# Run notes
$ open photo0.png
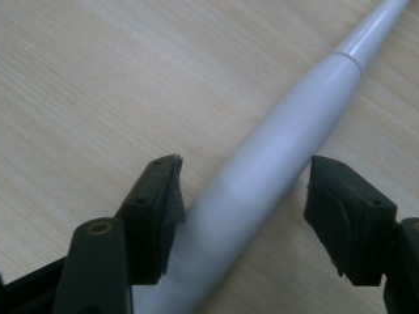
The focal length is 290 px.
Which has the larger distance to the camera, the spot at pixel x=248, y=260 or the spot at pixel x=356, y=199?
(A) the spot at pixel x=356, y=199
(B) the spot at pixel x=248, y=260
(B)
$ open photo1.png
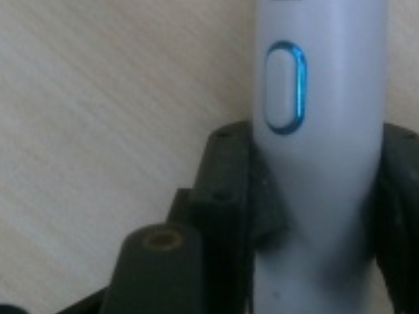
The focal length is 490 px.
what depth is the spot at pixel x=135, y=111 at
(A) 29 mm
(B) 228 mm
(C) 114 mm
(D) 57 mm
(C)
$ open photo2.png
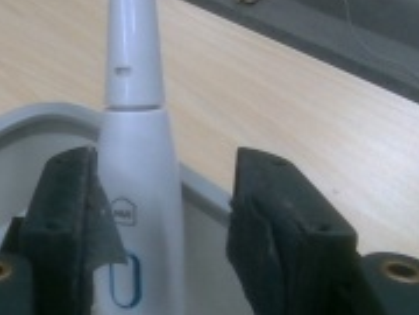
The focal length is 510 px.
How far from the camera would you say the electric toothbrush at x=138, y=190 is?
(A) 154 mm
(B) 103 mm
(B)
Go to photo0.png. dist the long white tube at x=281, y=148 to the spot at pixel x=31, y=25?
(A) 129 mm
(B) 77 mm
(A)
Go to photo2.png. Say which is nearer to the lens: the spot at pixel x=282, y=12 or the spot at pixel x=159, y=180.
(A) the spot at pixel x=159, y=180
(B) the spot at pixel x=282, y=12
(A)
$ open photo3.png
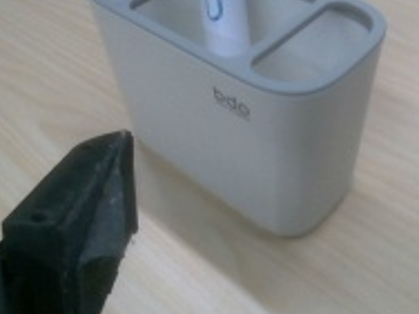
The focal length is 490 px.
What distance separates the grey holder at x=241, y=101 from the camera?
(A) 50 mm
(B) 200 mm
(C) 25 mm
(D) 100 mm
(B)
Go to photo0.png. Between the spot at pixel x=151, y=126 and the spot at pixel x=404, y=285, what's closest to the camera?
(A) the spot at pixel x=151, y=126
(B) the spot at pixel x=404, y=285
(B)
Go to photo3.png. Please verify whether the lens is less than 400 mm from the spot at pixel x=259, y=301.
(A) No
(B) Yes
(B)
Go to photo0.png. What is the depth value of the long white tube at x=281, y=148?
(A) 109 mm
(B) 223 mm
(A)
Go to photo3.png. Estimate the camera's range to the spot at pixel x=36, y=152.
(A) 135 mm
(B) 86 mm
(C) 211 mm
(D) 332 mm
(D)
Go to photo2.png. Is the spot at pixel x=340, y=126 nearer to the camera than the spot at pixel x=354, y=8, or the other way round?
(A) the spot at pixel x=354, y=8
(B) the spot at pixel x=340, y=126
(B)
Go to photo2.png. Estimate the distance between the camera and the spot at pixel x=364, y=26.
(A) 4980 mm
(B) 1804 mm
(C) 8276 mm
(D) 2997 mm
(B)
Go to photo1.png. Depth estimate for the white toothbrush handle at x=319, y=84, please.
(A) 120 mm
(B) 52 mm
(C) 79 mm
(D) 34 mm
(C)
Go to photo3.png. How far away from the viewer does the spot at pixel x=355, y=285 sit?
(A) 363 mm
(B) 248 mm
(B)
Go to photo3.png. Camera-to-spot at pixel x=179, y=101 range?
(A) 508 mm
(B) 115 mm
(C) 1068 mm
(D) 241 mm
(D)
